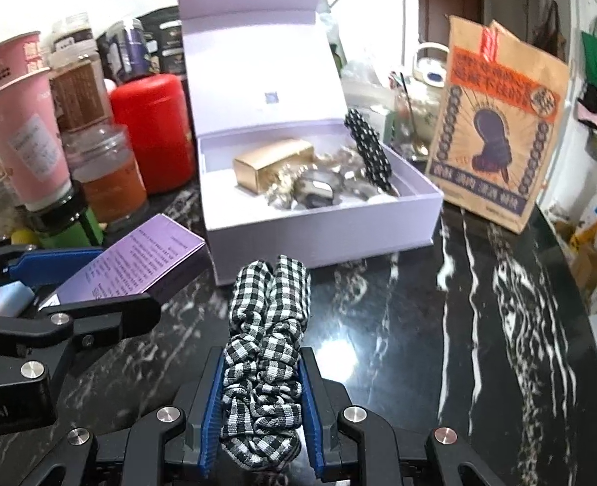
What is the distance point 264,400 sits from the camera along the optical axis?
9.0 centimetres

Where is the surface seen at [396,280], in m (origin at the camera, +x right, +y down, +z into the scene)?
(0.088, 0.032, 0.263)

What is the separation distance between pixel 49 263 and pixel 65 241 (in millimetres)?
168

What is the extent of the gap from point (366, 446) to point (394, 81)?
23.07 inches

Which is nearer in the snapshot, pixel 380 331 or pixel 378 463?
pixel 378 463

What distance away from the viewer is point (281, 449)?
0.081m

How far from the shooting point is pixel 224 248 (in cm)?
23.3

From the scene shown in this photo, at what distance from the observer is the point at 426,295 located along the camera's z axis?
0.248 meters

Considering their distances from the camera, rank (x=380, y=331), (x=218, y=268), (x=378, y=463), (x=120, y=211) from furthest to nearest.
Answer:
(x=120, y=211) → (x=218, y=268) → (x=380, y=331) → (x=378, y=463)

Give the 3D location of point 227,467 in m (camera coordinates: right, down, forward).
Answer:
(-0.038, 0.131, 0.139)

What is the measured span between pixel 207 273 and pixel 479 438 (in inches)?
10.27

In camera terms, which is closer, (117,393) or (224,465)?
(224,465)

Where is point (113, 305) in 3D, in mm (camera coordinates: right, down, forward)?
(-70, 22, 98)

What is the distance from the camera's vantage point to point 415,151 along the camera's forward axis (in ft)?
1.550

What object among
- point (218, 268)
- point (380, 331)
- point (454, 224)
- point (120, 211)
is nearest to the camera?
point (380, 331)

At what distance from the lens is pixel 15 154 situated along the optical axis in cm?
17.5

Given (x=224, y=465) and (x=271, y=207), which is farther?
(x=271, y=207)

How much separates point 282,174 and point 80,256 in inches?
9.70

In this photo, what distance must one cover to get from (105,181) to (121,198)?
0.029 metres

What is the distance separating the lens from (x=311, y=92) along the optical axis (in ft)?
1.349

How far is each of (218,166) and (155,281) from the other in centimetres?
32.0

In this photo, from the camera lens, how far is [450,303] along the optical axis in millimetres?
241

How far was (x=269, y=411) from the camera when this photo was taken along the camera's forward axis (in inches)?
3.38
